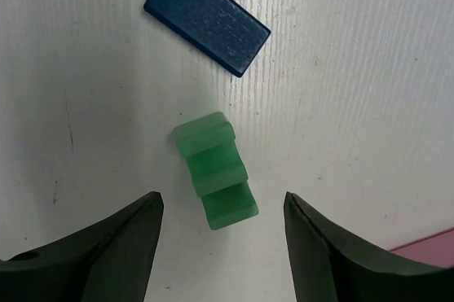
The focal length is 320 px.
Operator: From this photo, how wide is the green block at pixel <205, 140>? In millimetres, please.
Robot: 29
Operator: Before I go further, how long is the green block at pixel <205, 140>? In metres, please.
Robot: 0.063
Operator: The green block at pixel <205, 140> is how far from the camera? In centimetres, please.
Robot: 16.6
